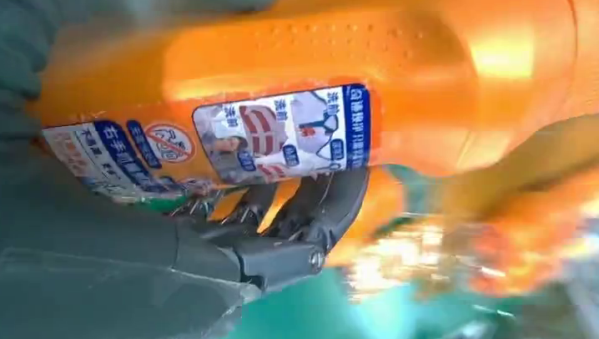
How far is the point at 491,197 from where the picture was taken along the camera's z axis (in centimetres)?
44.9

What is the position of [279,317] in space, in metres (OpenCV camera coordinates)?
(-0.024, 0.175, 0.428)

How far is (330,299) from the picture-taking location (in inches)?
17.85

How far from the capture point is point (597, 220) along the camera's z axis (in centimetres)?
44.4

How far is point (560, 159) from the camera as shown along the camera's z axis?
1.500ft

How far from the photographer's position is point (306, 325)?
47.3 centimetres

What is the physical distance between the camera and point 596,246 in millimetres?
523

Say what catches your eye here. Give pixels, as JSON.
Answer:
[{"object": "labelled bottle", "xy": [353, 65]}]

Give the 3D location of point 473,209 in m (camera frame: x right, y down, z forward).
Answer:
(0.214, 0.050, 0.451)

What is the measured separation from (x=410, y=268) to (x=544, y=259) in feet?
0.579

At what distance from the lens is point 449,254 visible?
19.70 inches

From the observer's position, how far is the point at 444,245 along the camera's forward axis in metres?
0.480

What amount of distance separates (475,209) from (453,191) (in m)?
0.075

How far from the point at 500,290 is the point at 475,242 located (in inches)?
5.21
